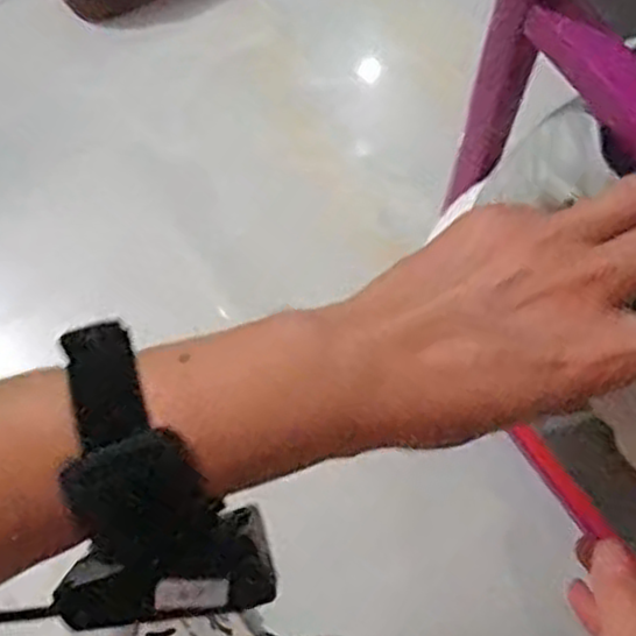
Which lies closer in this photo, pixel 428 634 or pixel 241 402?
pixel 241 402

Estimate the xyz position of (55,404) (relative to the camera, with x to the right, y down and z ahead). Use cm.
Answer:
(-7.8, 2.6, 25.4)

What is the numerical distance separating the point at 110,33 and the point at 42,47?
55 millimetres

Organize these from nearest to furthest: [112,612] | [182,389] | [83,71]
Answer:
[182,389], [112,612], [83,71]

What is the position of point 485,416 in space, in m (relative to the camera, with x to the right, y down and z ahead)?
(0.054, 0.032, 0.271)

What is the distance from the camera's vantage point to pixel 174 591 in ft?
0.92

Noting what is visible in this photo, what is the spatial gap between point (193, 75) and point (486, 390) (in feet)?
1.64

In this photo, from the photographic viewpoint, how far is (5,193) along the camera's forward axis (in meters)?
0.71

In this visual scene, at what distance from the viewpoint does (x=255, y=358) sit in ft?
0.88

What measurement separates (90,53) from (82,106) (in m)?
0.04

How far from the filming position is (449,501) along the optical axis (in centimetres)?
60.3

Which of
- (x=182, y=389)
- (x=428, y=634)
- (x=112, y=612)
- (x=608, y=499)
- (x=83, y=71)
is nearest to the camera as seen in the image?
(x=182, y=389)

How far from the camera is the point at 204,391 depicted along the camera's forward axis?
25.8 cm

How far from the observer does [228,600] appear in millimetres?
283

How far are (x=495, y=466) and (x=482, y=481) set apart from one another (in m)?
0.01

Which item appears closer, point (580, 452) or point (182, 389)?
point (182, 389)

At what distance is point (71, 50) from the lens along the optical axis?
27.44 inches

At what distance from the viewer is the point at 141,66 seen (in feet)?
2.27

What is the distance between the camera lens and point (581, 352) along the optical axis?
10.25 inches

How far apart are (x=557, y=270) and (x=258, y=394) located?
0.10 meters

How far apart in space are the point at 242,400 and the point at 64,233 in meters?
0.50

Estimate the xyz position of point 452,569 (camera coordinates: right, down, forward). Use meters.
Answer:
(0.094, 0.176, 0.586)

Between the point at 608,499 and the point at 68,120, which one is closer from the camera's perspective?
the point at 608,499
